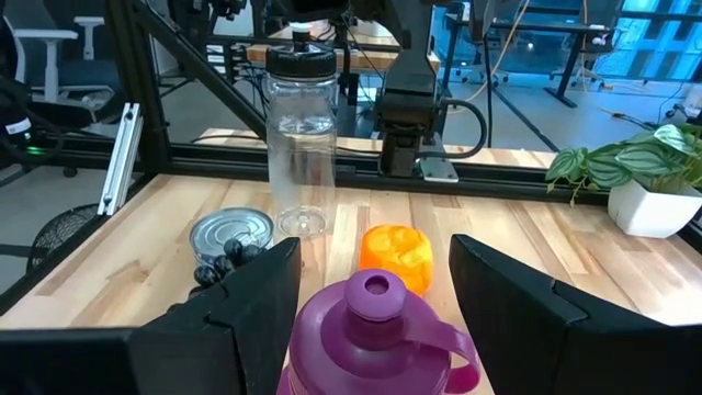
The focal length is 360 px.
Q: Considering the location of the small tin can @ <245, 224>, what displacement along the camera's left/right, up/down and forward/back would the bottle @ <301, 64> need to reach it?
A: 0.069 metres to the left, 0.149 metres down, 0.064 metres forward.
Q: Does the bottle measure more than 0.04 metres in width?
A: Yes.
